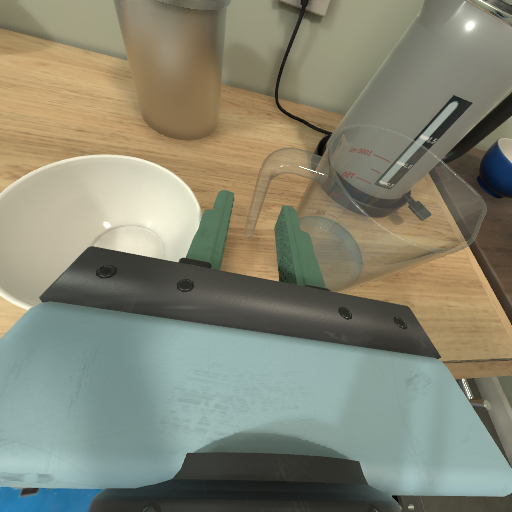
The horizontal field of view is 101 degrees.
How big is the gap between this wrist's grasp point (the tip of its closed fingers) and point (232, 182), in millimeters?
177

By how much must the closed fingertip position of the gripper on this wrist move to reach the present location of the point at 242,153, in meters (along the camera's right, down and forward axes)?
(-0.022, -0.134, 0.190)

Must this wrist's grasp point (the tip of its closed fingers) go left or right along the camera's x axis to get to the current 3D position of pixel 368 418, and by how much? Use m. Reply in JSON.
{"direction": "right", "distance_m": 0.025}

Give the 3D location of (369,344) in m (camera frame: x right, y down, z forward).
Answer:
(0.033, 0.026, 0.061)

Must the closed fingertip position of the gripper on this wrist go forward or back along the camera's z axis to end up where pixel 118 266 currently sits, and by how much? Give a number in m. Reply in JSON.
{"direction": "back", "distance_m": 0.091}

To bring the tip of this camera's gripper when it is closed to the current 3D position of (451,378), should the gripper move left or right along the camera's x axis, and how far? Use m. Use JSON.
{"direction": "right", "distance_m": 0.055}

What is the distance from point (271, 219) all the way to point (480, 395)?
1647mm

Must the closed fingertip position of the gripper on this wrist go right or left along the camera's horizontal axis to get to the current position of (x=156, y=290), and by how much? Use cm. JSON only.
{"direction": "left", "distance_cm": 2.6}

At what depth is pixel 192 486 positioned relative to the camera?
3.1 centimetres

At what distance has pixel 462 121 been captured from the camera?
0.745 ft

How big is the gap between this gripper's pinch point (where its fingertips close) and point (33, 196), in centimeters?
18.8

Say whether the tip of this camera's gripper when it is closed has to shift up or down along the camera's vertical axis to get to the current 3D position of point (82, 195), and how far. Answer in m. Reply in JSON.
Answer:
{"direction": "up", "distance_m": 0.027}

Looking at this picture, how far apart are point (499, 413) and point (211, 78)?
71.17 inches

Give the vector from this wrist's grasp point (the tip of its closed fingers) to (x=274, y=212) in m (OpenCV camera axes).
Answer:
(0.027, -0.030, 0.150)

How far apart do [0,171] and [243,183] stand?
0.913 feet

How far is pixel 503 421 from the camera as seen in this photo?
40.60 inches

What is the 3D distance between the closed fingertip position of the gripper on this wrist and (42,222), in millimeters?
189

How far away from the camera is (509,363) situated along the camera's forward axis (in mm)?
280

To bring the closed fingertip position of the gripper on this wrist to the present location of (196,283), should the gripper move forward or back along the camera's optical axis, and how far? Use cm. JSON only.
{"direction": "back", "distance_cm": 8.8}

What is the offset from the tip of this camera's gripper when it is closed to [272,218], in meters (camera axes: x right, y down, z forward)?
(0.023, -0.021, 0.144)
